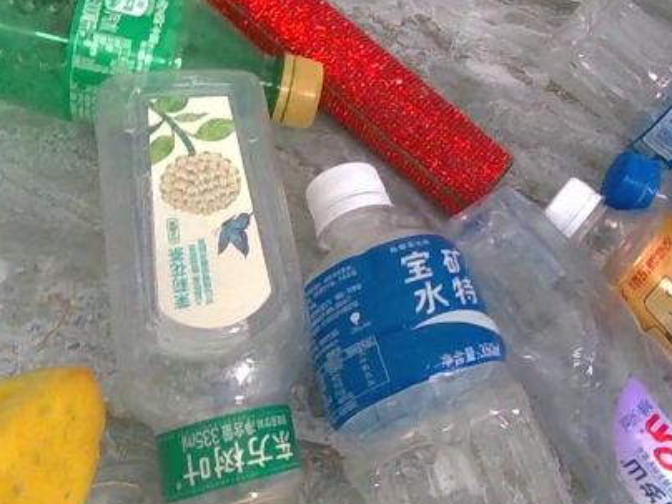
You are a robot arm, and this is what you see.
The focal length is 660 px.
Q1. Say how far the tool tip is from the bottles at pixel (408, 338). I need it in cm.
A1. About 10.9 cm.

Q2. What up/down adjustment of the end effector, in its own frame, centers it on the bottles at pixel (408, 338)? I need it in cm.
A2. Down by 6.5 cm.

